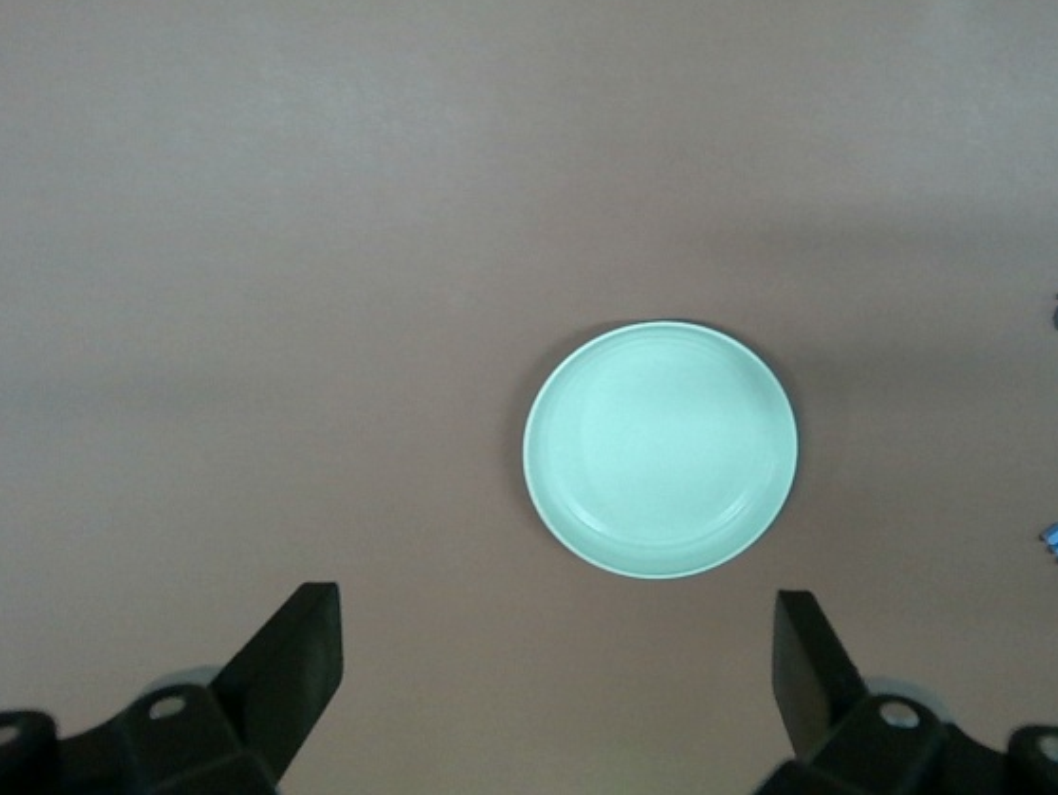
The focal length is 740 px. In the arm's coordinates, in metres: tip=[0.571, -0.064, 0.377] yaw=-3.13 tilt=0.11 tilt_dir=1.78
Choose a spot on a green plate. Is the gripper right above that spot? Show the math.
Green plate: pixel (660, 439)
Spot straight below the gripper: (579, 331)
Offset right in the picture ≈ 0.059 m
Offset up in the picture ≈ -0.084 m
Picture right, in the arm's axes = (cos(yaw), sin(yaw)) = (cos(-3.13), sin(-3.13)) = (-1.000, -0.012)
Picture up, in the arm's axes = (-sin(yaw), cos(yaw)) = (0.012, -1.000)
Move = offset right * picture right + offset up * picture up = 0.059 * (-1.000, -0.012) + (-0.084) * (0.012, -1.000) = (-0.060, 0.083) m
New position = tip + move = (0.571, -0.064) + (-0.060, 0.083) = (0.511, 0.019) m
Distance to move = sqrt((-0.060)^2 + 0.083^2) = 0.102 m
Lined up (within 0.02 m)? 0.102 >= 0.02, so no
